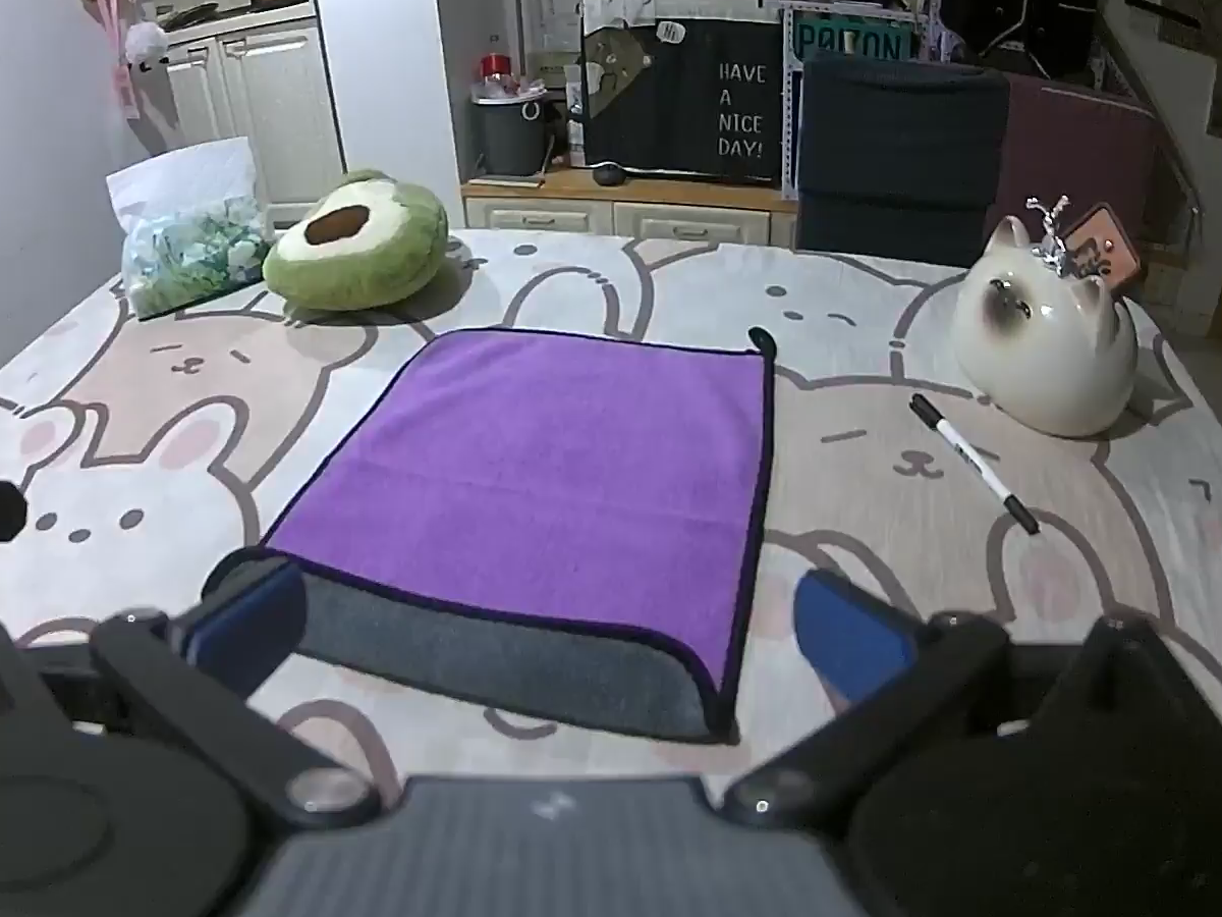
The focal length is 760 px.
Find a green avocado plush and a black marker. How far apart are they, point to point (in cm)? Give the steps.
Green avocado plush: at (369, 246), depth ≈ 65.3 cm
Black marker: at (923, 407), depth ≈ 52.0 cm
Offset in the image plane ≈ 46.2 cm
Depth offset = 65.3 - 52.0 = 13.3 cm
Distance = √(offset in the image plane² + depth offset²) = √(46.2² + 13.3²) = 48.1 cm
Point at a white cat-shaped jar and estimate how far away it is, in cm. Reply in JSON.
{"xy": [1048, 342], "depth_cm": 46.0}
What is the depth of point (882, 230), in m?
1.300
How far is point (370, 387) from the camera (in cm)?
60.7
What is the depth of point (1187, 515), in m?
0.396
